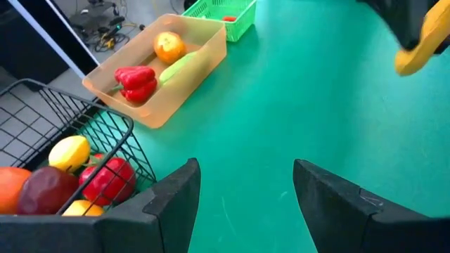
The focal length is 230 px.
What's the move from fingertips to the orange fruit at column 15, row 176, per gripper axis (cm)? A rough figure will do. Don't use digits. Thirty-three centimetres to the left / twelve centimetres down / nineteen centimetres forward
